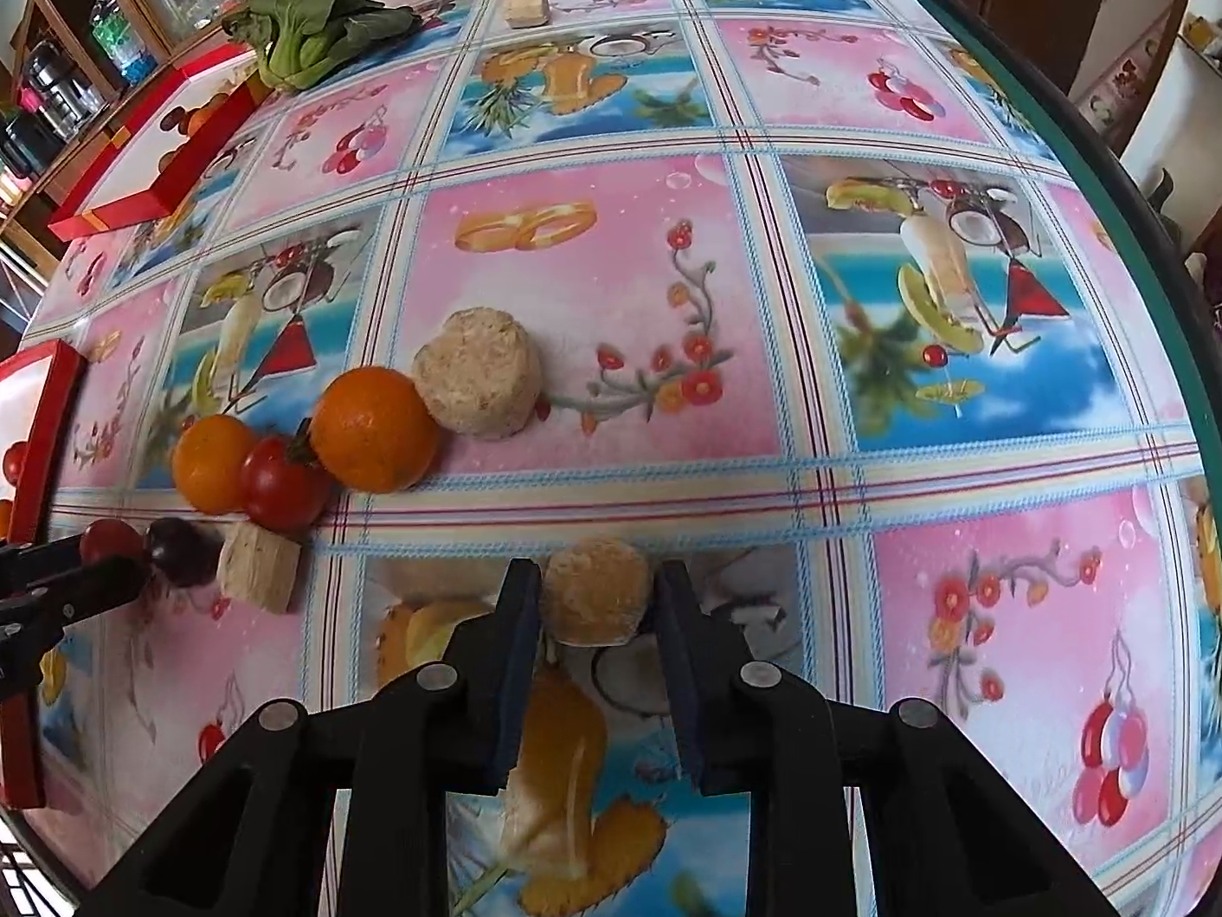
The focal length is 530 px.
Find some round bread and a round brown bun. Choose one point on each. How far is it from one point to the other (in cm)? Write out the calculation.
Round bread: at (479, 371), depth: about 13.4 cm
Round brown bun: at (597, 578), depth: about 10.9 cm
Gap in the image plane: about 5.5 cm
Depth gap = 13.4 - 10.9 = 2.5 cm
Distance = sqrt(gap in the image plane^2 + depth gap^2) = sqrt(5.5^2 + 2.5^2) = 6.0 cm
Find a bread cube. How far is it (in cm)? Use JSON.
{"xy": [259, 565], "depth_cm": 12.8}
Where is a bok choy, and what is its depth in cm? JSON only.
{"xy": [311, 29], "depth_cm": 25.1}
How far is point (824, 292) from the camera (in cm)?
15.7
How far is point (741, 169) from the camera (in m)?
0.183
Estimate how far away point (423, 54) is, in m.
0.273
